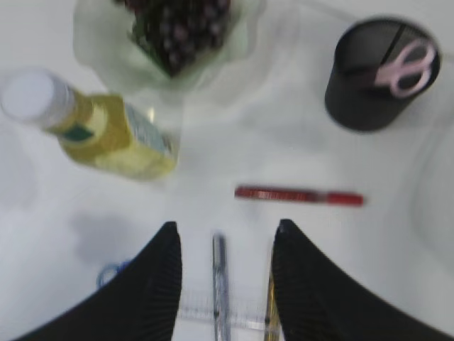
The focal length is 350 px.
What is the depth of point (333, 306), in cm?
7.0
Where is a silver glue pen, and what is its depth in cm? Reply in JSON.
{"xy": [219, 284], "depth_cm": 35.4}
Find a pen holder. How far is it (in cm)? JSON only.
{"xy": [377, 76], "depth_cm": 32.5}
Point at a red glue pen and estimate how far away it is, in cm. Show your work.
Location: (298, 195)
Edge pixels: (235, 191), (365, 200)
Apparent size = √((365 − 235)² + (200 − 191)²) = 130 px
Actual size ≈ 13.4 cm
Depth = focal length × actual size / apparent size = 350 × 13.4 / 130 = 36.1 cm
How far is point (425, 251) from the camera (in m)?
0.338
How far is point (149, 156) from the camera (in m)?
0.331
